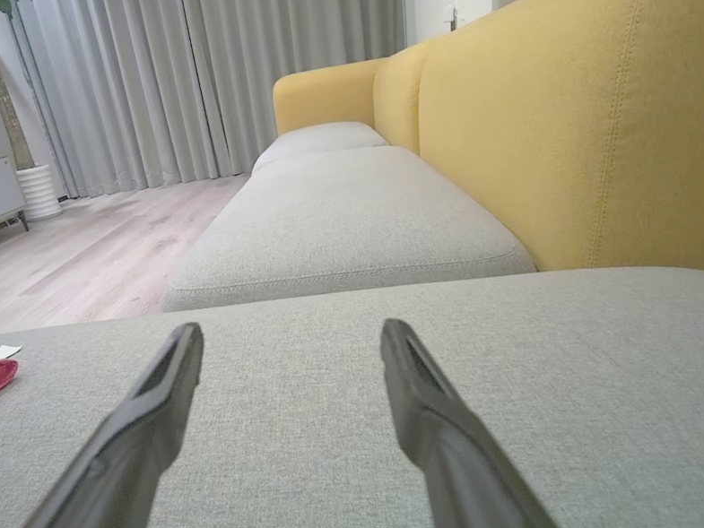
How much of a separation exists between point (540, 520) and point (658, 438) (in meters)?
0.238

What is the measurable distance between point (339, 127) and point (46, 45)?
8.575 feet

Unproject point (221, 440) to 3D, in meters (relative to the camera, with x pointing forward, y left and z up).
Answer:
(0.252, 0.079, -0.107)

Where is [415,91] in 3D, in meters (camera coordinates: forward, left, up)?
(1.598, -0.209, 0.582)

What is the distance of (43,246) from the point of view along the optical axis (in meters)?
2.260

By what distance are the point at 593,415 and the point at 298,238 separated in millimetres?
498

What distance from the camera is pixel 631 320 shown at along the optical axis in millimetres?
369

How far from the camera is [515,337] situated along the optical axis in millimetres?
348

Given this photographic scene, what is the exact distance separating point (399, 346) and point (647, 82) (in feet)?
1.845

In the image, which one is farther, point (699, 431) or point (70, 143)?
point (70, 143)

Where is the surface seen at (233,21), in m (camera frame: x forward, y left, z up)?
(3.296, 0.876, 1.793)

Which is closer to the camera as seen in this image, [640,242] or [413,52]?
[640,242]

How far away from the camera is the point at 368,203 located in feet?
2.648

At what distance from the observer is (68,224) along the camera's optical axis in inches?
105.17

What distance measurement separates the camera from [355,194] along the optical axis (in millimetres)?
873

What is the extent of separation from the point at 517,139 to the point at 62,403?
2.389ft

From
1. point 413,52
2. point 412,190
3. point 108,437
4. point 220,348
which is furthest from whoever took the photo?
point 413,52

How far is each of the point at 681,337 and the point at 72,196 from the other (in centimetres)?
427.2

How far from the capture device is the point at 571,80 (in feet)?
1.958

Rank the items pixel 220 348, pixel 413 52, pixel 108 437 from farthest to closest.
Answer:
pixel 413 52 → pixel 220 348 → pixel 108 437

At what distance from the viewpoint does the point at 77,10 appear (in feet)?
10.366

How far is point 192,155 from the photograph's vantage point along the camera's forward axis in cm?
359.3

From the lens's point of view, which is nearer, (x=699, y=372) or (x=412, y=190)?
(x=699, y=372)
